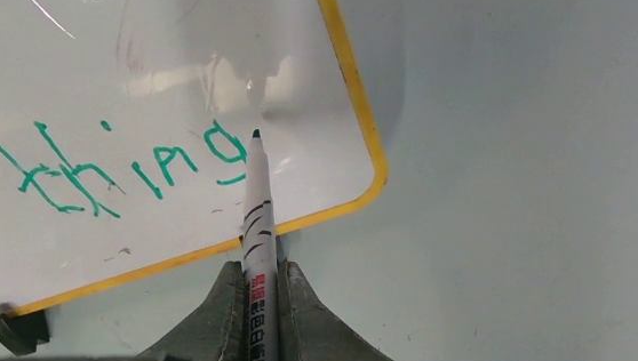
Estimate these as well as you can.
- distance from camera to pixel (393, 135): 24.9 cm
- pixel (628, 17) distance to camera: 23.8 cm
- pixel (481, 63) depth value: 24.7 cm
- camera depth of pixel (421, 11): 25.3 cm
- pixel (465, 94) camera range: 24.6 cm
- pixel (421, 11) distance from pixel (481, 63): 3.9 cm
